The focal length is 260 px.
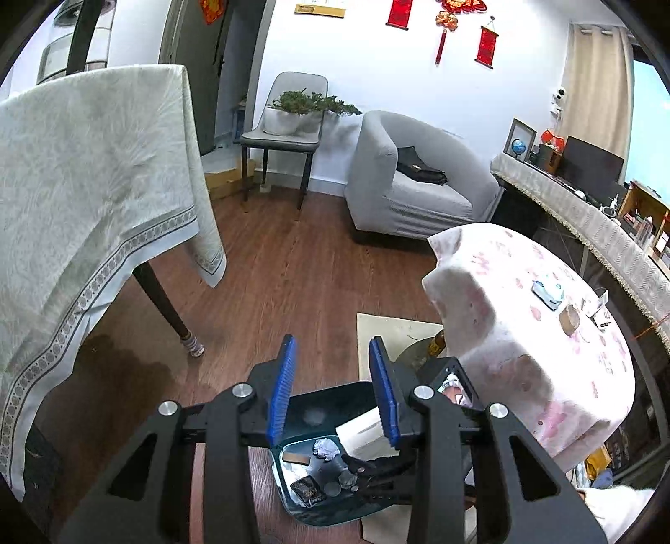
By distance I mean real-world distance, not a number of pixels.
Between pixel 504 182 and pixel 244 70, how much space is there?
9.315ft

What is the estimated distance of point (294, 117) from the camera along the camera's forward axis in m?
1.15

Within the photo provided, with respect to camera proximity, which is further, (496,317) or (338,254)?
(338,254)

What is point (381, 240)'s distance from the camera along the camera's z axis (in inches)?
54.38

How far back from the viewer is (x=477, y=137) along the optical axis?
140.6 centimetres

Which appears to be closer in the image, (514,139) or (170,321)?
(170,321)

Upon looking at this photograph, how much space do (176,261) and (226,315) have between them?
0.39 m

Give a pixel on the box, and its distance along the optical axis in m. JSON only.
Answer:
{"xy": [362, 433], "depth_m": 0.269}

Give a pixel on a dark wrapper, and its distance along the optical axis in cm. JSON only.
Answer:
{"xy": [309, 492], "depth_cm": 42.5}

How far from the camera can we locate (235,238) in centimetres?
115.7

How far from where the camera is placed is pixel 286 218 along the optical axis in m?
1.39

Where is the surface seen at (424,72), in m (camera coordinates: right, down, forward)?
(0.587, -1.304, 1.173)

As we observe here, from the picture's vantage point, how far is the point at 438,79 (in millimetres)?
1191

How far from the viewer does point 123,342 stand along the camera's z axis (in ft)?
2.01

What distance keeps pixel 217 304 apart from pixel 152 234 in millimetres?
570

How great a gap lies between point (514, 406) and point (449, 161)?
4.707ft

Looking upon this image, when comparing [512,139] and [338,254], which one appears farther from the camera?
[512,139]

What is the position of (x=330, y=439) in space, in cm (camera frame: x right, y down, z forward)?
(-0.5, 39.3, 53.4)

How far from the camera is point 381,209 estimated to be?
1.13 m
